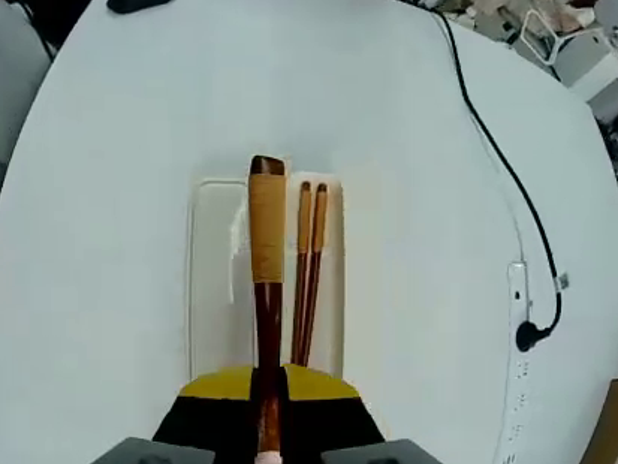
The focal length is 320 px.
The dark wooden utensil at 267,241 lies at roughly 13.0 centimeters from the camera.
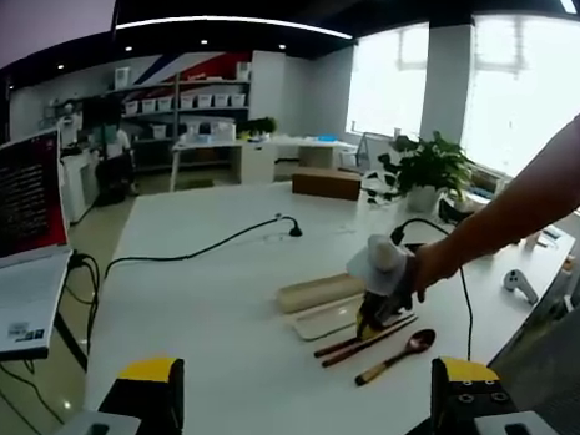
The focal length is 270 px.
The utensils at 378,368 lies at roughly 34.2 centimeters from the camera.
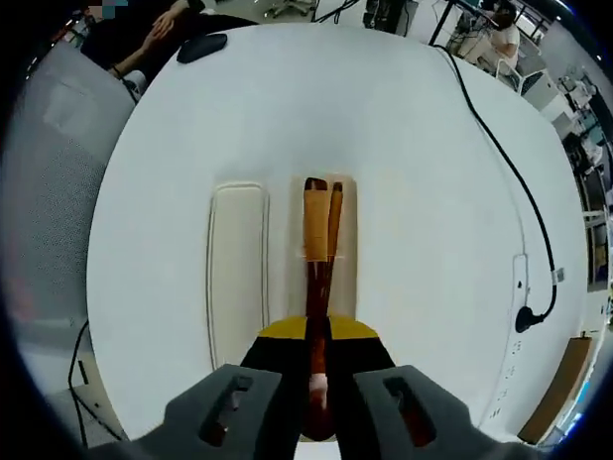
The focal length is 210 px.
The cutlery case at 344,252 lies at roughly 16.8 centimeters from the camera.
